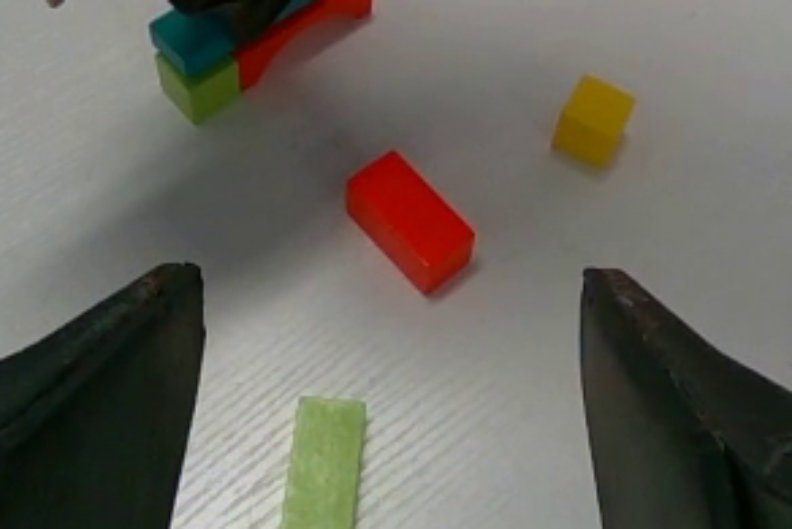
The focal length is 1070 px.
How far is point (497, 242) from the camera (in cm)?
43.5
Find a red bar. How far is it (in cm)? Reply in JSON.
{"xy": [315, 20], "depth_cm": 47.6}
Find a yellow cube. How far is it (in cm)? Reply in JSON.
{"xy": [595, 120], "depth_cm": 44.3}
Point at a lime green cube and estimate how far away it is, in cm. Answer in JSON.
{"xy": [196, 88], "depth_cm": 43.7}
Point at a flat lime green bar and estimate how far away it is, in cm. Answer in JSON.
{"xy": [324, 473], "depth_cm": 36.8}
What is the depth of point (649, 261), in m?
0.44
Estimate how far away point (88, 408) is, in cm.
10.1
